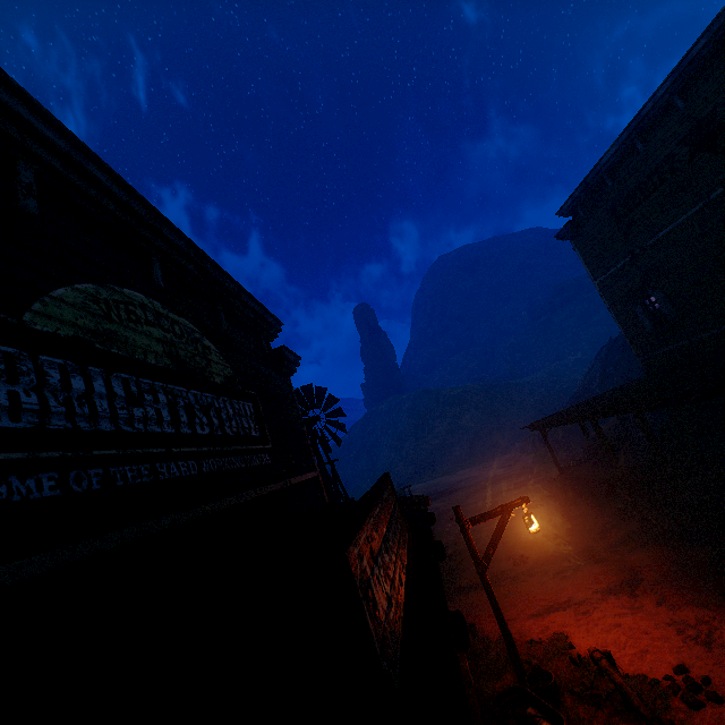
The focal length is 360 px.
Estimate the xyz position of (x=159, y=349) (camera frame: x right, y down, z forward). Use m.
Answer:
(-2.46, -0.16, 4.39)

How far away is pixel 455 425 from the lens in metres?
51.0

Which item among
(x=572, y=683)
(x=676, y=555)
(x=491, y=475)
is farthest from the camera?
(x=491, y=475)

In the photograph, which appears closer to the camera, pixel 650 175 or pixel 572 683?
pixel 572 683

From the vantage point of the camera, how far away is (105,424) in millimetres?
3215

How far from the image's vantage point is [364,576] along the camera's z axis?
75.3 inches

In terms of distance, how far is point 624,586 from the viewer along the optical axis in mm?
8961

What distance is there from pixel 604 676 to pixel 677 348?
515 inches

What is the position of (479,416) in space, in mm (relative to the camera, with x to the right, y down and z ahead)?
(16172, 7422, 50000)

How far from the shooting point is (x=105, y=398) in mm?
3330

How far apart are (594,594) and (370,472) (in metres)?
54.5

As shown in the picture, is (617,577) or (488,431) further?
(488,431)

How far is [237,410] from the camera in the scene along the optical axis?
19.2 ft

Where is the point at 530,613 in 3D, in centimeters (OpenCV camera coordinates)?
(430, 642, 927)

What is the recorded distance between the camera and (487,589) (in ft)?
24.3

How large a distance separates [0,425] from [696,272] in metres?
18.1

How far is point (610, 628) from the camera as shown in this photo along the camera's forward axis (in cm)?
771

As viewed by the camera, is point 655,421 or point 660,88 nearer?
point 660,88

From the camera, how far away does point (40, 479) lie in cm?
250

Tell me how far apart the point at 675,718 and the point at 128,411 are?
8561 mm

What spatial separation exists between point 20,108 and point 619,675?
977 cm

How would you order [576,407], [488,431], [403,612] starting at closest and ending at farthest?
[403,612] → [576,407] → [488,431]

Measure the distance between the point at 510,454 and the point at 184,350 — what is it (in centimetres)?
3965
